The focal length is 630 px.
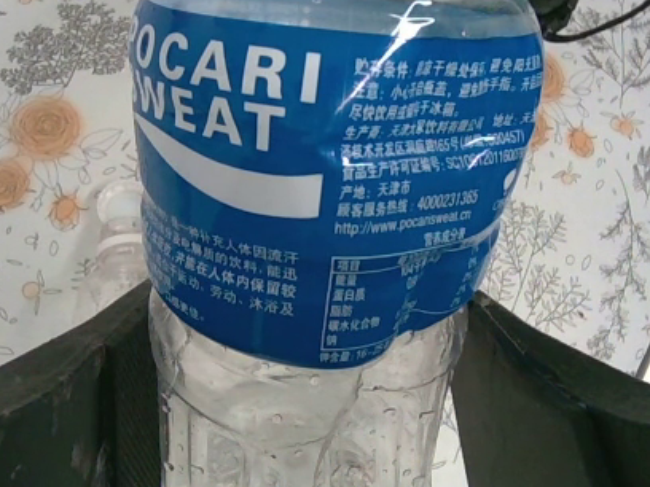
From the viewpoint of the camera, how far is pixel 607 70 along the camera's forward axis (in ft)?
1.459

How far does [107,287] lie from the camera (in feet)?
1.144

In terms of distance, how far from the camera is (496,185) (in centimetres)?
8.9

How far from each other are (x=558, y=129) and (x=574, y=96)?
0.031 m

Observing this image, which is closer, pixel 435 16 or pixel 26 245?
pixel 435 16

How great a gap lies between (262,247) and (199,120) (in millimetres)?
18

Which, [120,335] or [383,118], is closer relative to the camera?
[383,118]

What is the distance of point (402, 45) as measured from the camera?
72 millimetres

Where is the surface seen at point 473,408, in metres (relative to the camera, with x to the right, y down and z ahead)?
(0.028, 0.031, 0.119)

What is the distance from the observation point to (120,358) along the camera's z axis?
10.3cm

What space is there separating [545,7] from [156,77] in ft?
0.747

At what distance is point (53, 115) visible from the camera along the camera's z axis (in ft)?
1.202

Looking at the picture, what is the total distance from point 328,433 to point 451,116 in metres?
0.056

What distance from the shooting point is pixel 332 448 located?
0.107m

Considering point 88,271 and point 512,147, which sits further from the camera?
point 88,271

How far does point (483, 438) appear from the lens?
0.113m

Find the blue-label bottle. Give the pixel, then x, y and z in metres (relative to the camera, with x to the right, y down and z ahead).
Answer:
(328, 179), at (0.000, -0.008, 0.075)

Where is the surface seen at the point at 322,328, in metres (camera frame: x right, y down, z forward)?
(0.000, 0.012, 0.087)
